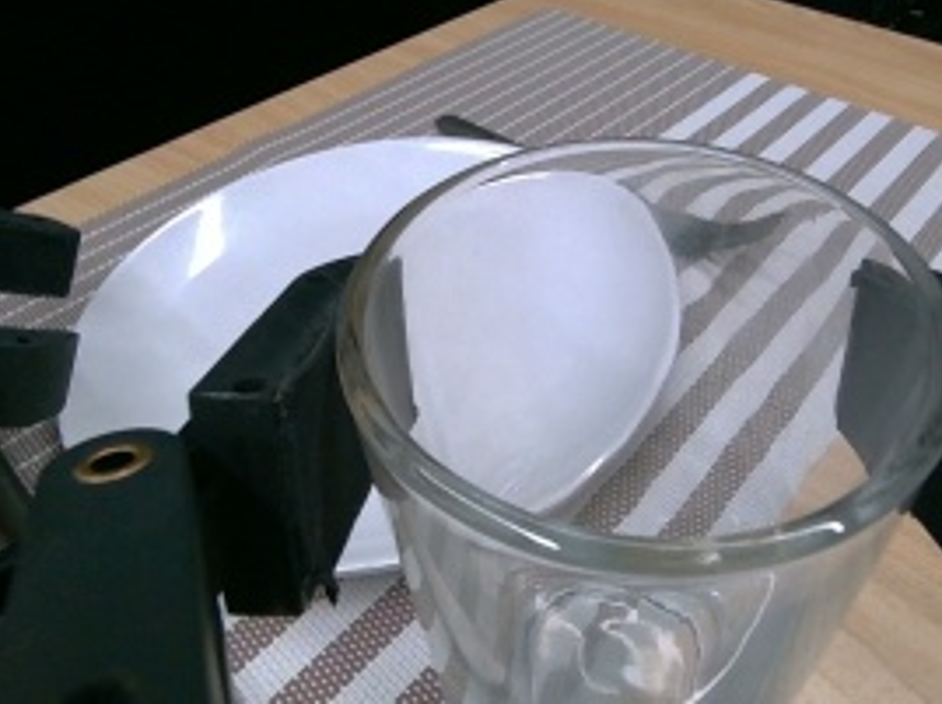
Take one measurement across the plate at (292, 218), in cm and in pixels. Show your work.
Real size ≈ 16.6 cm
Edges: (61, 417), (392, 141)
Apparent size = √((392 - 61)² + (417 - 141)²) = 431 px
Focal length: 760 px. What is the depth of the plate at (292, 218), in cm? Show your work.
Depth = focal length · real size / apparent size = 760 · 16.6 / 431 = 29.3 cm
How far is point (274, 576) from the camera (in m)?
0.075
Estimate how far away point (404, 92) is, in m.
0.409
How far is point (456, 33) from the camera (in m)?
0.465
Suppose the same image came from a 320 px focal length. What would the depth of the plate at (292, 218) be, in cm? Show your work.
Depth = focal length · real size / apparent size = 320 · 16.6 / 431 = 12.3 cm
